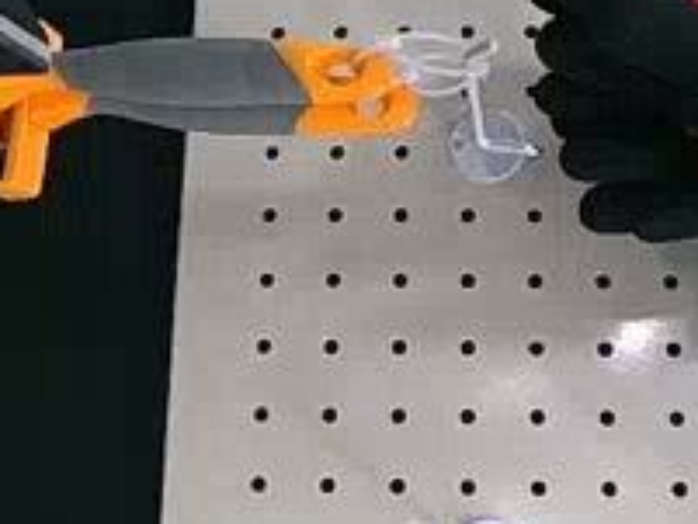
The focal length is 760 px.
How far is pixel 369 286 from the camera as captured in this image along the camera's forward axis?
331mm

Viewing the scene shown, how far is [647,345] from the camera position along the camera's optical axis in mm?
315

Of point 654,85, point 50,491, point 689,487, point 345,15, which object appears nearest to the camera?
point 654,85

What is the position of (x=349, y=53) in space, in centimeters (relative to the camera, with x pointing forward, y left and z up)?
(25.8, 0.0, 6.9)

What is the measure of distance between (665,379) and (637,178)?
0.336ft

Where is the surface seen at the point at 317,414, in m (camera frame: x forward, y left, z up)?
(0.320, 0.013, -0.065)

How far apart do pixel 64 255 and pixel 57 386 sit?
0.060 m

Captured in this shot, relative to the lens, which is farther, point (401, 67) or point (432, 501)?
point (432, 501)

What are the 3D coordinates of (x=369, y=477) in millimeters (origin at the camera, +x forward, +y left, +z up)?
(312, -9, -91)

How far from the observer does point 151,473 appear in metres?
0.328

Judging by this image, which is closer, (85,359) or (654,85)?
(654,85)

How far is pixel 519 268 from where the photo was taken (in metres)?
0.328

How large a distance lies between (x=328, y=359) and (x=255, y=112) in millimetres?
113

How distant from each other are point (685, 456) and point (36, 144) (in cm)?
28.5

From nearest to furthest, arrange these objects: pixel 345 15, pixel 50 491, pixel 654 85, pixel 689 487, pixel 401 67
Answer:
1. pixel 654 85
2. pixel 401 67
3. pixel 689 487
4. pixel 50 491
5. pixel 345 15

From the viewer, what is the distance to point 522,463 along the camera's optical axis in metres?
0.308

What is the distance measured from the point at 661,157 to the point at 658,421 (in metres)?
0.121

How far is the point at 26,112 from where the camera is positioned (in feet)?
0.913

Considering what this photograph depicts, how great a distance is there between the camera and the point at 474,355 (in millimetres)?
321

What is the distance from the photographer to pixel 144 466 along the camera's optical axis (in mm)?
329

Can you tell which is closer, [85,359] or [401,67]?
[401,67]

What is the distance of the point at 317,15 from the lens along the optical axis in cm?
36.3

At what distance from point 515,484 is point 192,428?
139mm
